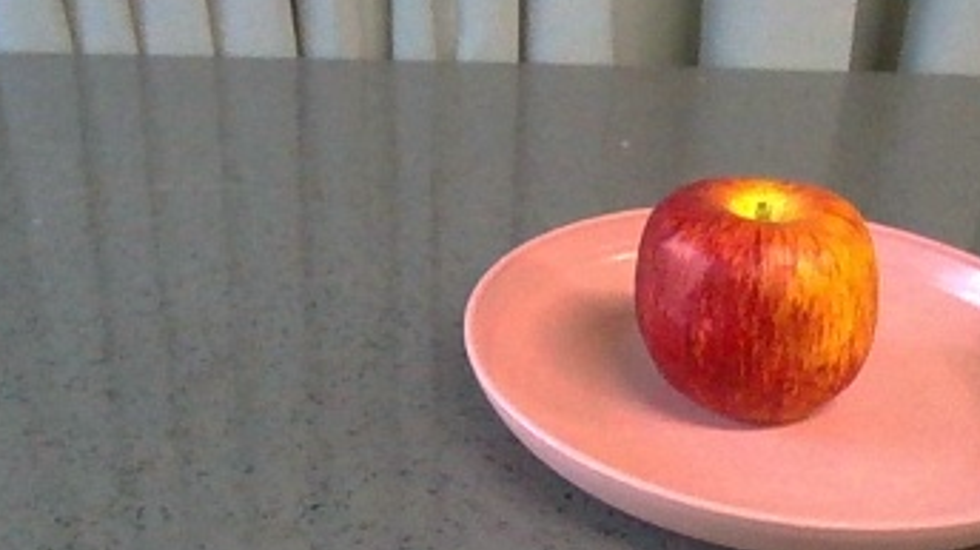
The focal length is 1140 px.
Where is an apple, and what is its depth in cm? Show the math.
Pixel: (759, 303)
Opposite edges: (757, 180), (757, 423)
Size in the image = 423 − 180 = 243 px
Real size ≈ 7.1 cm
Depth = focal length × real size ÷ size in the image = 1140 × 7.1 ÷ 243 = 33.3 cm
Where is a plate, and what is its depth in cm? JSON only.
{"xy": [967, 445], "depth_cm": 33.2}
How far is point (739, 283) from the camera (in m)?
0.310
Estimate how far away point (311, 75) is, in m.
0.682
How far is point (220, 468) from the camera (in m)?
0.326
